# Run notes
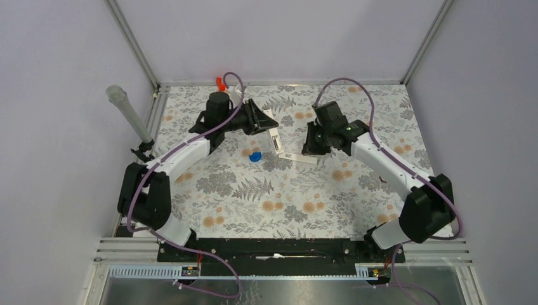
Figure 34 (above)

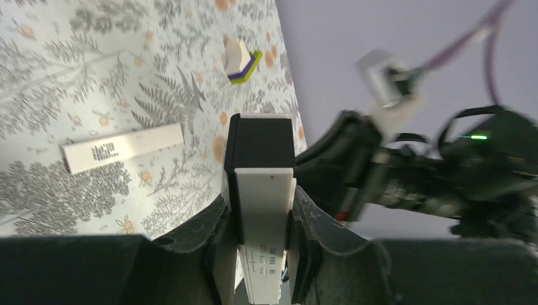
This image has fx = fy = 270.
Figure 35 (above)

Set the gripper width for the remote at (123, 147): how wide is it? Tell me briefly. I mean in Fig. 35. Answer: Roughly 2.8 centimeters.
